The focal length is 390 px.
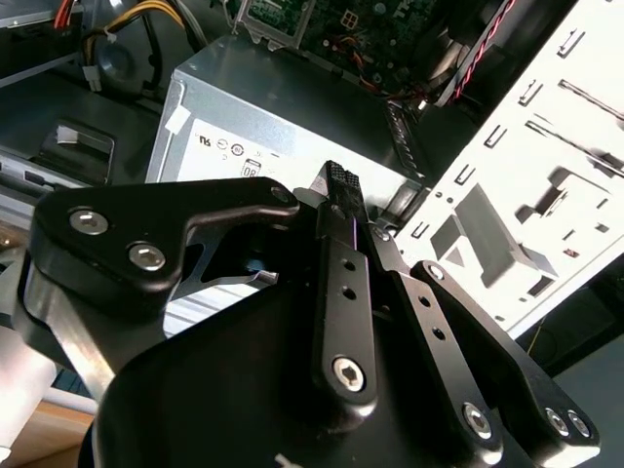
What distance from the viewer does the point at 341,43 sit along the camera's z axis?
0.29 meters

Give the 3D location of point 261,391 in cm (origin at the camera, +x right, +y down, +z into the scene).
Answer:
(-0.8, 2.7, 6.4)

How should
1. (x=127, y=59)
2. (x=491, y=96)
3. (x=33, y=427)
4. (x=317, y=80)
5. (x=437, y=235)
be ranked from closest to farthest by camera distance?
(x=491, y=96) < (x=317, y=80) < (x=127, y=59) < (x=437, y=235) < (x=33, y=427)

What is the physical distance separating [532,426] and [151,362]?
8.0 cm

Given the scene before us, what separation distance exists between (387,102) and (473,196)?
11.4 centimetres

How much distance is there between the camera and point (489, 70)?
17.5cm

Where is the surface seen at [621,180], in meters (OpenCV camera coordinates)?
(0.291, -0.048, 0.357)

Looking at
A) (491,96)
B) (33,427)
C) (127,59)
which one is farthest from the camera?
(33,427)

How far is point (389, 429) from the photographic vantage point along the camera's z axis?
0.07 m

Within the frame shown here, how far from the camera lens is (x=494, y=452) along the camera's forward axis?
0.209 ft

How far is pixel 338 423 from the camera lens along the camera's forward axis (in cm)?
6.2

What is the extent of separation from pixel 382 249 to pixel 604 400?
2.09 m

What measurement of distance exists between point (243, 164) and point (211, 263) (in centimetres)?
11.1

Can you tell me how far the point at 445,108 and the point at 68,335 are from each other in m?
0.24

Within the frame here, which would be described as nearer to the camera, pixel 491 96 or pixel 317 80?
pixel 491 96

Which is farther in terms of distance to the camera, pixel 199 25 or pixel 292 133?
pixel 199 25

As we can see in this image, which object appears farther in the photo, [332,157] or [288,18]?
[288,18]

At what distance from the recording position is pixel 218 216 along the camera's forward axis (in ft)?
0.32

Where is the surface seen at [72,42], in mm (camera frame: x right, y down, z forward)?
(-182, -145, 292)

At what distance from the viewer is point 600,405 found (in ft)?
5.42

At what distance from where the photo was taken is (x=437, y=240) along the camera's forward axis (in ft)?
1.31

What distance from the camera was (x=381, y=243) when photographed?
0.415ft

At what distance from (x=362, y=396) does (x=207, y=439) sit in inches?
0.98
